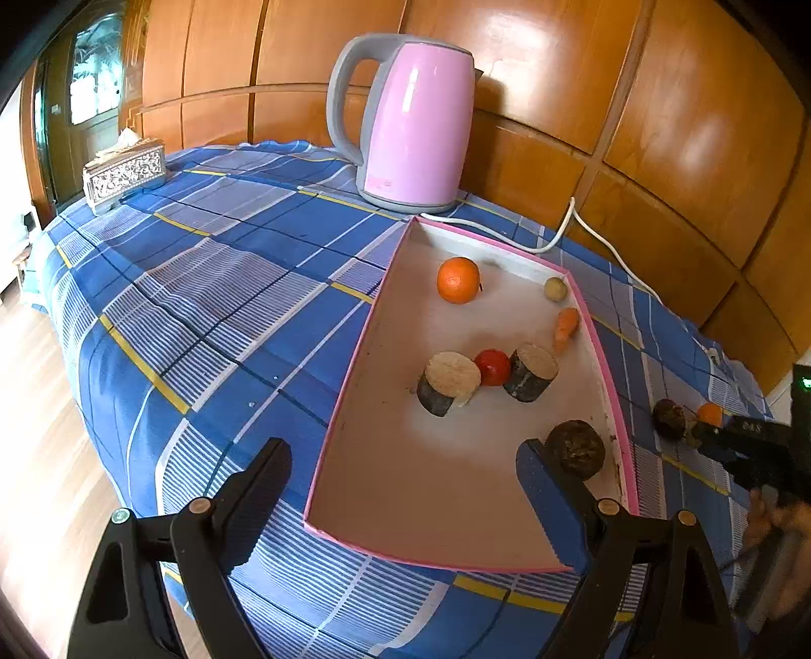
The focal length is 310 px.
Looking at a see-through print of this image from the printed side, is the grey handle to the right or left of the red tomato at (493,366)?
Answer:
left
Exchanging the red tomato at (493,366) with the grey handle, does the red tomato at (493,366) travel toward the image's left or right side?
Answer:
left
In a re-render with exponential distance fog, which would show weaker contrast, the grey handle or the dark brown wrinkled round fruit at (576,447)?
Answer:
the grey handle
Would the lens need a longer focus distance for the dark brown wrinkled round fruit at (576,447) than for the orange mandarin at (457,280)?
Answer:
no
